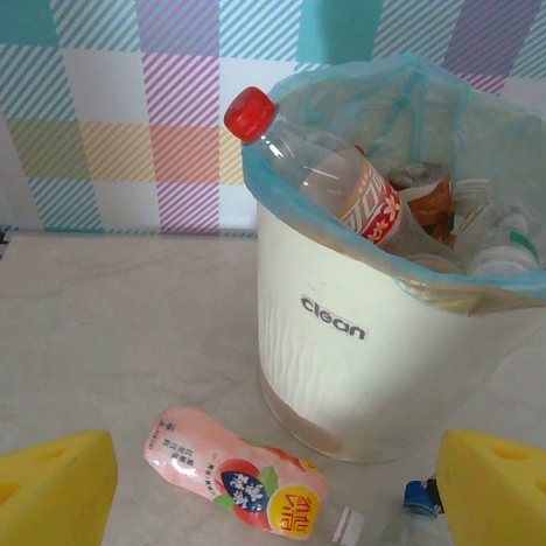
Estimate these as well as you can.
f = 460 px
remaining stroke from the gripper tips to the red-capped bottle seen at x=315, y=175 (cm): 22
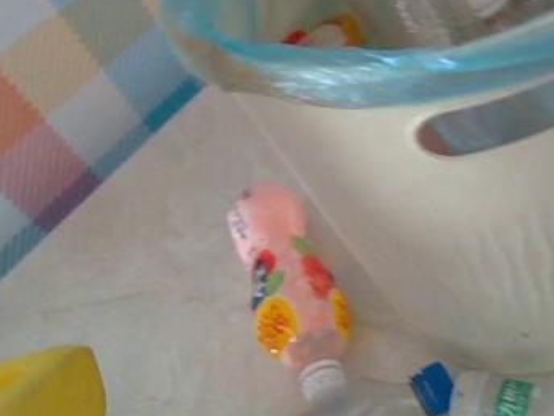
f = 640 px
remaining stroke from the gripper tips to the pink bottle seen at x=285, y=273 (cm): 31
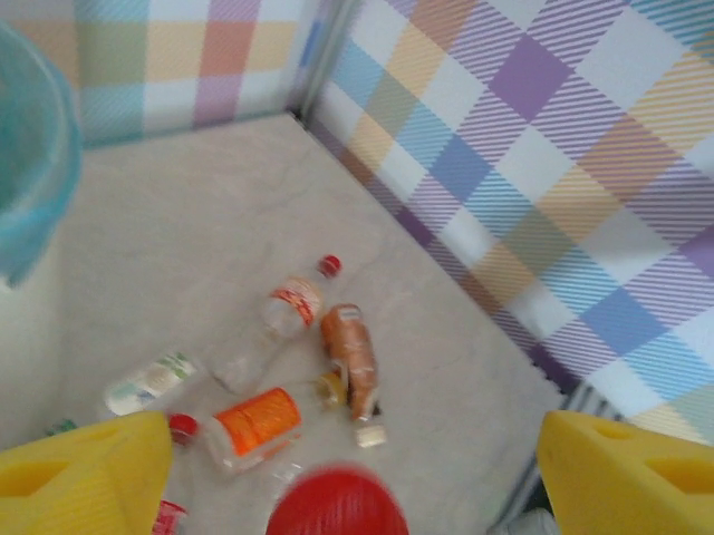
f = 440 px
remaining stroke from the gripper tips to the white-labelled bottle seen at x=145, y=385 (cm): 24
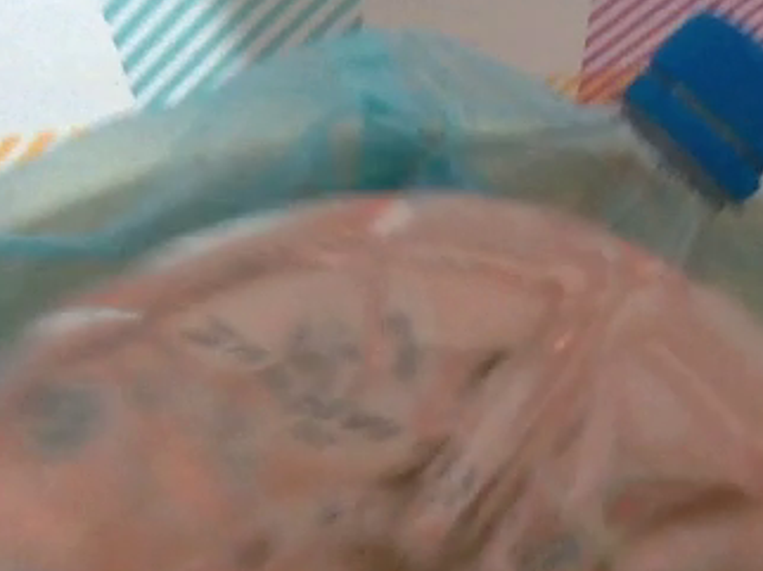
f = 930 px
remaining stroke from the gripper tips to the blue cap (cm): 8
